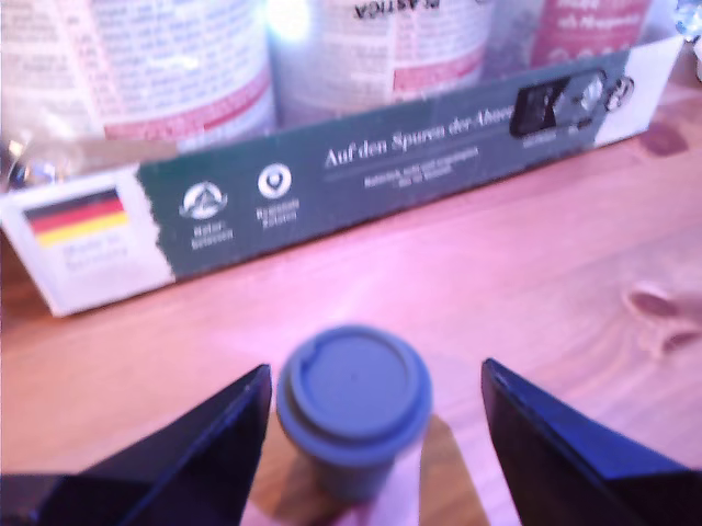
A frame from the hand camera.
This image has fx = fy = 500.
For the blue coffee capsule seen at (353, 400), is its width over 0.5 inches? Yes.
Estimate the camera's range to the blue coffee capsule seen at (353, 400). Approx. 10.8 centimeters.
